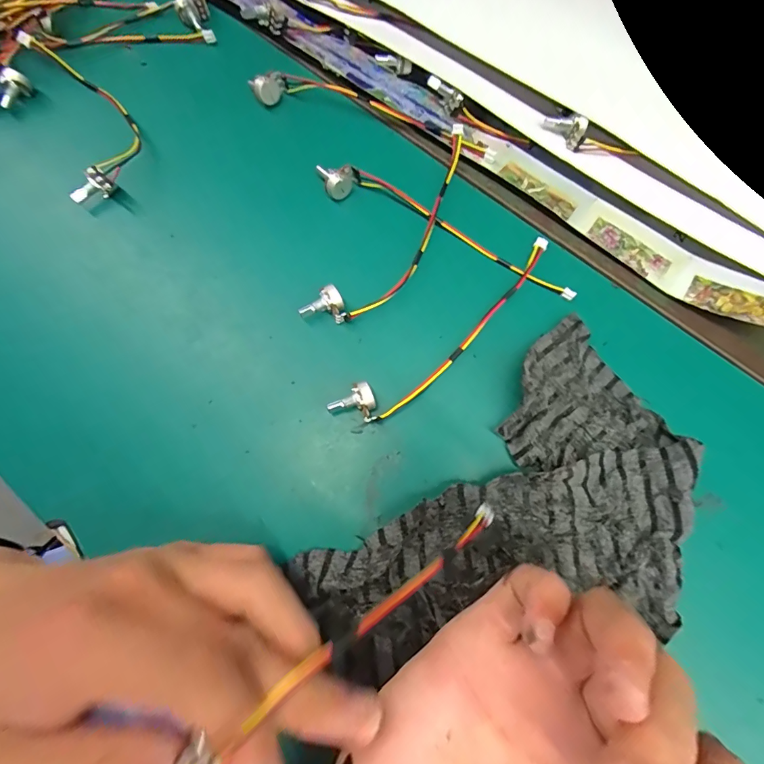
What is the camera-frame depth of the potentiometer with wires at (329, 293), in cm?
25.9
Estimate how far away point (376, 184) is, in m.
0.26
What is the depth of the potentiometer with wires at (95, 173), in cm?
27.4
